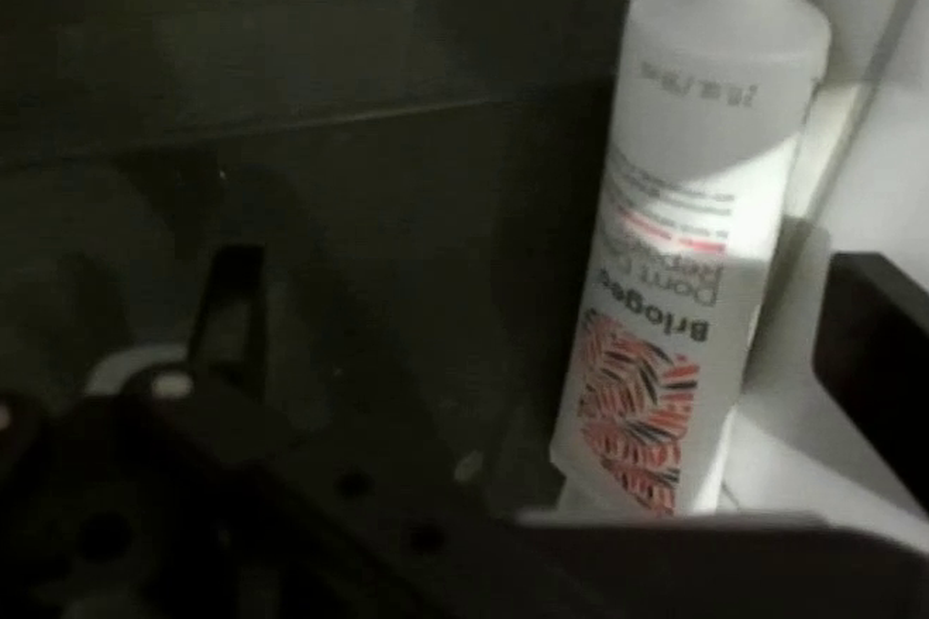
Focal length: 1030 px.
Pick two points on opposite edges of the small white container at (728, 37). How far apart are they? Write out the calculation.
True size ≈ 2.8 cm
Edges: (600, 206), (776, 241)
Size in pixels = √((776 − 600)² + (241 − 206)²) = 179 px
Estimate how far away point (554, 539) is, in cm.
9.3
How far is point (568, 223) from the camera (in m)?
0.196
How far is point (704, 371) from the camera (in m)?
0.176
